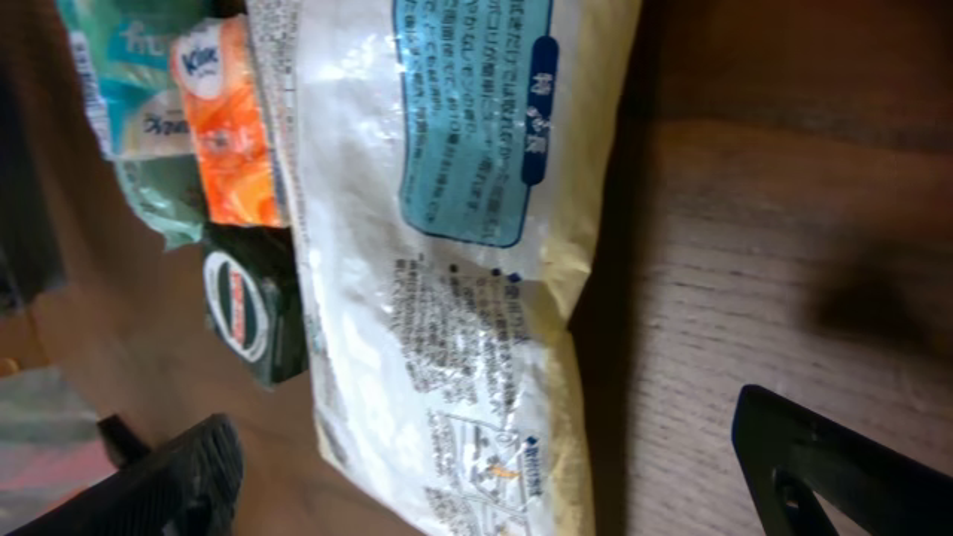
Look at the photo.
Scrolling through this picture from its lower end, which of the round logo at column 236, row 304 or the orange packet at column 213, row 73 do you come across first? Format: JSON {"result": "the round logo"}
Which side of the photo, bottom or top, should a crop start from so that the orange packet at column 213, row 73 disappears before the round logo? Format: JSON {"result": "top"}
